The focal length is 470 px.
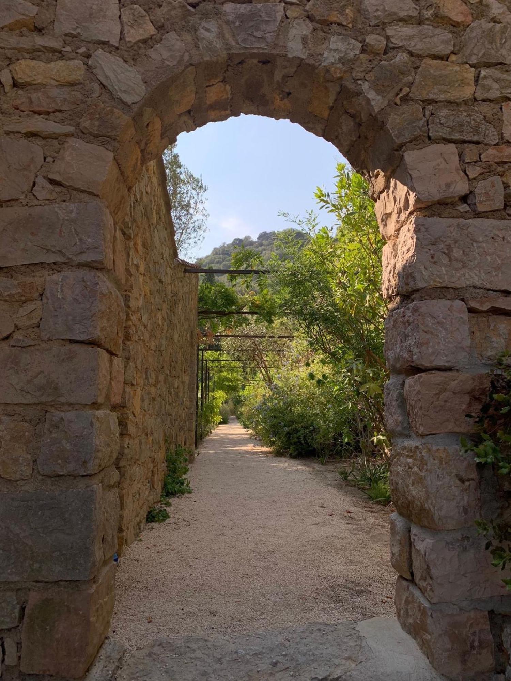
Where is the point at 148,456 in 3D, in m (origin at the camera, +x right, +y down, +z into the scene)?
(-0.91, 0.99, 4.01)

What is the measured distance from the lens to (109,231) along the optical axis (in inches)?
81.9

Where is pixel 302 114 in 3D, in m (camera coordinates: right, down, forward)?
(0.24, -1.18, 2.46)

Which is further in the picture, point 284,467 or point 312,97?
point 284,467

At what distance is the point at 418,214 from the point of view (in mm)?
2119

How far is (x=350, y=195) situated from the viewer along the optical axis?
14.3 feet

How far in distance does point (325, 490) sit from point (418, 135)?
159 inches

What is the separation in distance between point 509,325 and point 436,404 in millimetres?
501

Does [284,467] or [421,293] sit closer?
[421,293]

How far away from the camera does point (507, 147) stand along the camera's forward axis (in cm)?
213

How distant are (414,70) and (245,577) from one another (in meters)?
2.83

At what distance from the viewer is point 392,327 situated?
2.21 metres

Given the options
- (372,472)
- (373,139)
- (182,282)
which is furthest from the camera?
(182,282)

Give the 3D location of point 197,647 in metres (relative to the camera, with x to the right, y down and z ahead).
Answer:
(-0.25, 1.31, 2.02)

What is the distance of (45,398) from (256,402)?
9.29 meters

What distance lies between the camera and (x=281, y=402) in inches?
326

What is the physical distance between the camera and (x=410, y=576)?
203 centimetres

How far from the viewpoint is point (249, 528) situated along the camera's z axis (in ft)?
12.5

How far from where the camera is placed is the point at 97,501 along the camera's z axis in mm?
1871

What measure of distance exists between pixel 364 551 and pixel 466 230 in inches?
92.3

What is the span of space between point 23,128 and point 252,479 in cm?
475

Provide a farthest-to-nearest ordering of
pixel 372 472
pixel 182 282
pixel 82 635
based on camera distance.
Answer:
1. pixel 182 282
2. pixel 372 472
3. pixel 82 635

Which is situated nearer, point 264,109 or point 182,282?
point 264,109
